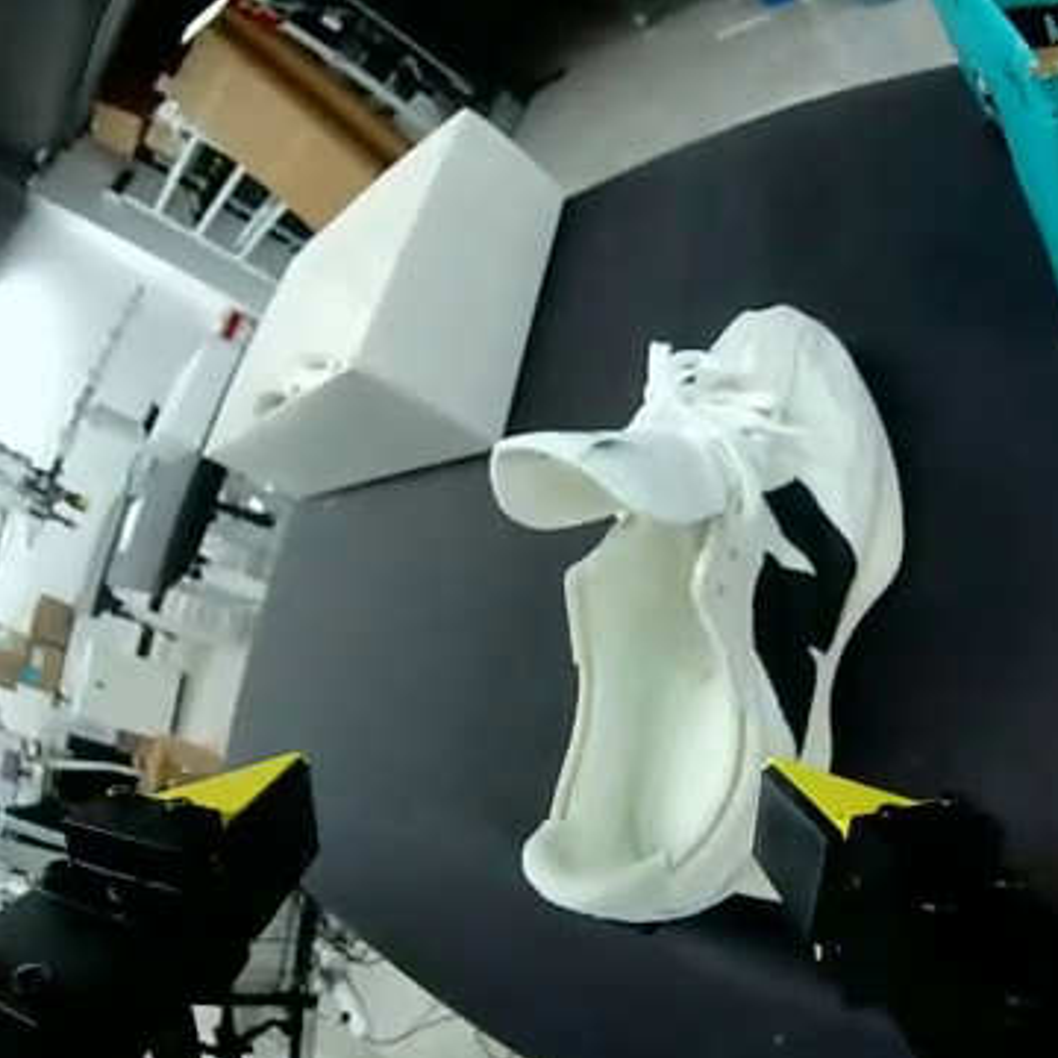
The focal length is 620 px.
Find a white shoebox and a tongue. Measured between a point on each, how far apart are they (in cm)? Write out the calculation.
White shoebox: pixel (380, 362), depth ≈ 40.2 cm
Tongue: pixel (556, 480), depth ≈ 20.2 cm
Offset in the image plane ≈ 15.3 cm
Depth offset = 40.2 − 20.2 = 20.0 cm
Total distance = √(offset in the image plane² + depth offset²) = √(15.3² + 20.0²) = 25.2 cm
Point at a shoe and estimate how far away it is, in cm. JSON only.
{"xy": [747, 489], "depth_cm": 21.5}
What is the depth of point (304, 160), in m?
2.690
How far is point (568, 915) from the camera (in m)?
0.299
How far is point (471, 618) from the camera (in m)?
0.438
